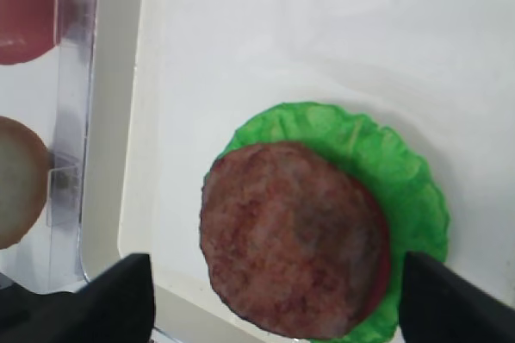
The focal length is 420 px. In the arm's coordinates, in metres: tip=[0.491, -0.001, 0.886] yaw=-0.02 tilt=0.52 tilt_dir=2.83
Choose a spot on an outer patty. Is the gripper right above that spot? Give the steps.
Outer patty: pixel (291, 237)
Where the gripper would land: (331, 236)
Offset right in the image ≈ -0.015 m
Offset up in the image ≈ -0.001 m
Image right, in the arm's axes = (cos(yaw), sin(yaw)) = (cos(-0.02), sin(-0.02)) = (1.000, -0.020)
Image up, in the arm's axes = (-sin(yaw), cos(yaw)) = (0.020, 1.000)
Move = offset right × image right + offset up × image up = -0.015 × (1.000, -0.020) + (-0.001) × (0.020, 1.000) = (-0.015, -0.001) m
New position = tip + move = (0.491, -0.001) + (-0.015, -0.001) = (0.476, -0.002) m
Distance to move = √((-0.015)² + (-0.001)²) = 0.015 m
Lined up (within 0.02 m)? 0.015 < 0.02, so yes
